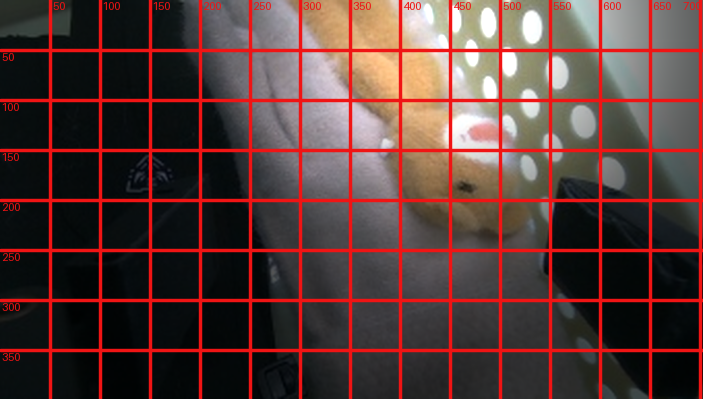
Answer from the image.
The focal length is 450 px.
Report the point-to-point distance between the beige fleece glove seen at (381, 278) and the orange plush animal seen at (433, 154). roughly 37 mm
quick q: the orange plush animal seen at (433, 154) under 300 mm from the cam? Yes.
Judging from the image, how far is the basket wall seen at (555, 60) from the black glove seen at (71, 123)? Roughly 145 mm.
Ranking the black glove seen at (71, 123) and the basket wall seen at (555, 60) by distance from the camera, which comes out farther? The black glove is further away.
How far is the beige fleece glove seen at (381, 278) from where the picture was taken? Its depth is about 125 mm.
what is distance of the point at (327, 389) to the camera Its depth is about 124 mm.
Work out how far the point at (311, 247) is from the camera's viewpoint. That's 133 mm.
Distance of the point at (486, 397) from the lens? That's 116 mm.
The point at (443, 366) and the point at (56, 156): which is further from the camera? That would be the point at (56, 156).
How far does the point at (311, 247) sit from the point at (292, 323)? I'd say 36 mm.
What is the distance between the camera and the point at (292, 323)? The point at (292, 323) sits about 153 mm away.
